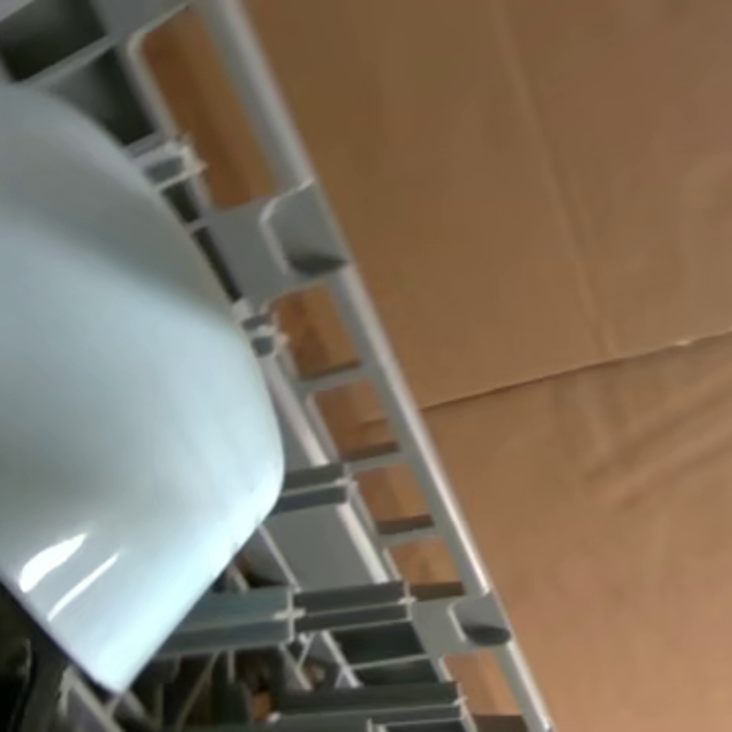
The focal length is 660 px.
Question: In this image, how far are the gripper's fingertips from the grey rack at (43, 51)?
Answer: 210 millimeters

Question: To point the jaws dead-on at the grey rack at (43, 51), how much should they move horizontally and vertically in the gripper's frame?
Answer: left 116 millimeters / up 75 millimeters

